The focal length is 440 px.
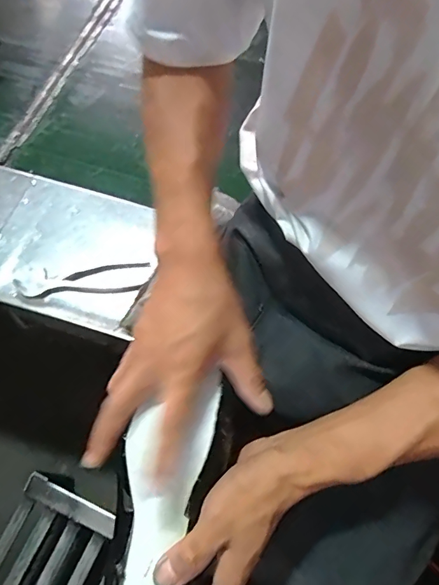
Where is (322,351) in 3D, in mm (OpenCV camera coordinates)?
(99, 57, 420)

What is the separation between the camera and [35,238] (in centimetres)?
68.6

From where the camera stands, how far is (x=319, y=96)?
29.5 centimetres

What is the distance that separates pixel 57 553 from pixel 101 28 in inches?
44.02

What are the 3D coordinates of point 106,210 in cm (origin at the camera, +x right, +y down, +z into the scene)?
(-18.3, -13.2, 71.1)

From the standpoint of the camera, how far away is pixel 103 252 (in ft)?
2.23

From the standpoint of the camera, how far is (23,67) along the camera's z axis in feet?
2.94

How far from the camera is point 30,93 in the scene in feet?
2.85

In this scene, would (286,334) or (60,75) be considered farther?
(60,75)

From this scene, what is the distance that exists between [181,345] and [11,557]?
842mm

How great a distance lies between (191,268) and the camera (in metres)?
0.35

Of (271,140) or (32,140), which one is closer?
(271,140)

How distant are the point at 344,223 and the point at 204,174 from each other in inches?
4.88

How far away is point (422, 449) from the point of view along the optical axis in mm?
352

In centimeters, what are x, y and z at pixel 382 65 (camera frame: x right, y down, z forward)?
(9.3, -12.9, 25.0)

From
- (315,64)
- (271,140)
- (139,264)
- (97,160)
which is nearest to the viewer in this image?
(315,64)

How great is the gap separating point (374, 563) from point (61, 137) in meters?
0.81

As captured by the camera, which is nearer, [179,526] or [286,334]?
[179,526]

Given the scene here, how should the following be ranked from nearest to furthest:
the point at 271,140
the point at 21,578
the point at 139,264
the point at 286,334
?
the point at 271,140, the point at 286,334, the point at 139,264, the point at 21,578

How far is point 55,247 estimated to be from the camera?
68.0 cm

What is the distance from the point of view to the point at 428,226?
0.941 ft

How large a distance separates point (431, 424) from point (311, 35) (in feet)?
0.98

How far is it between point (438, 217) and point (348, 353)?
6.99 inches
